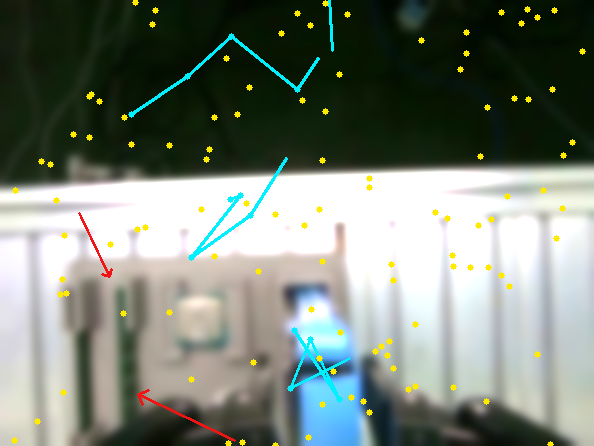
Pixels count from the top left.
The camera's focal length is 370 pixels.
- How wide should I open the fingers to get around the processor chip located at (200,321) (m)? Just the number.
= 0.036
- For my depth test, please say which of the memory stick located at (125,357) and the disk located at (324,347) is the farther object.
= memory stick
